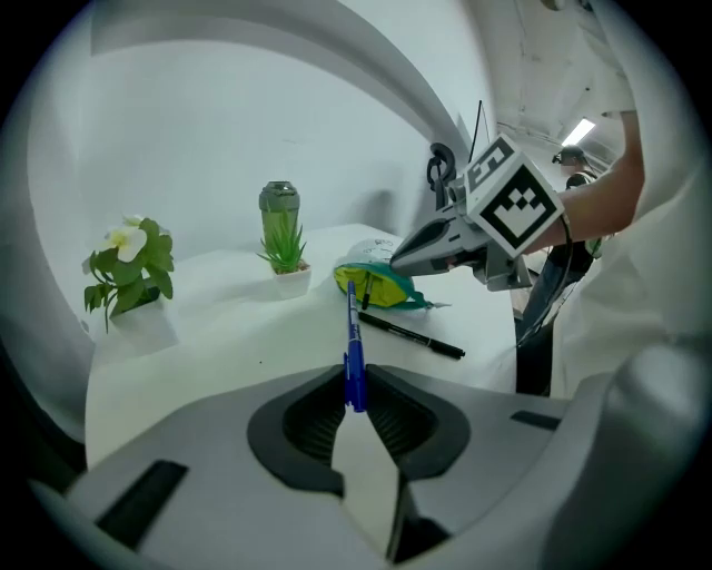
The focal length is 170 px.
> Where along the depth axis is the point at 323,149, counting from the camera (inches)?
19.5in
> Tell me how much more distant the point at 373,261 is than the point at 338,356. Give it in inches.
3.1in
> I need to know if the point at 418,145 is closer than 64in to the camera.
yes
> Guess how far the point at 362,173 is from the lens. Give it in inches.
26.4in
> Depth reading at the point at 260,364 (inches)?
5.8in
